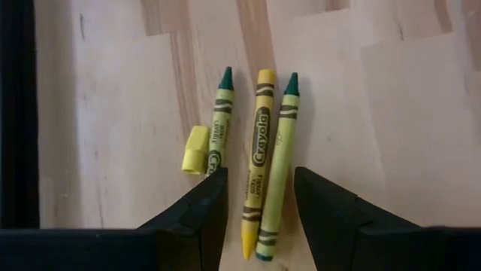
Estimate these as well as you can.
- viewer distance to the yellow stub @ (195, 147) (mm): 121
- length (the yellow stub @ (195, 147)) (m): 0.024
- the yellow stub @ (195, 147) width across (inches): 0.4
